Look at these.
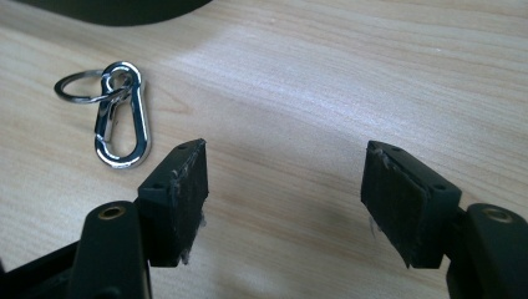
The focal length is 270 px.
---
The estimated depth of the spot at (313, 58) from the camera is 131 mm.
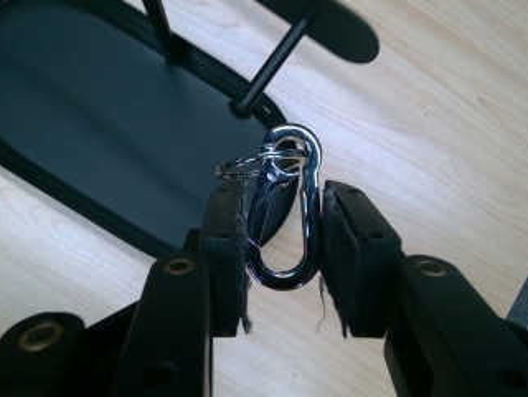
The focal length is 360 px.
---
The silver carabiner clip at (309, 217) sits 101 mm from the camera.
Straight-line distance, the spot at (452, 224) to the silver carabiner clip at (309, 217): 272 mm.
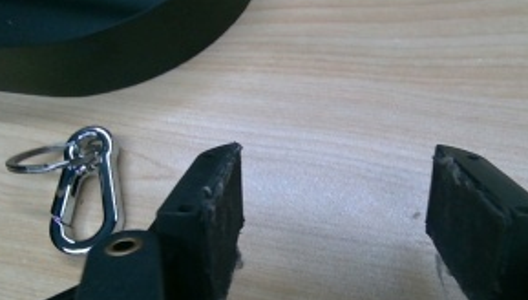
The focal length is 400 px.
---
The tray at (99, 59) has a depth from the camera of 161 mm.
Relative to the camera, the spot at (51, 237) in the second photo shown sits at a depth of 289 mm.
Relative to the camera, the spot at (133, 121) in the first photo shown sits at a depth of 122 mm.
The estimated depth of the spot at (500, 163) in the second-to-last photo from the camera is 329 mm.
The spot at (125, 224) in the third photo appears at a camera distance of 141 mm.
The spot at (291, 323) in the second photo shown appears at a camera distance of 306 mm.
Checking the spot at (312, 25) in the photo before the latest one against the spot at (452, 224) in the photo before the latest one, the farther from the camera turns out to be the spot at (452, 224) in the photo before the latest one.
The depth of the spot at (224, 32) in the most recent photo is 181 mm.
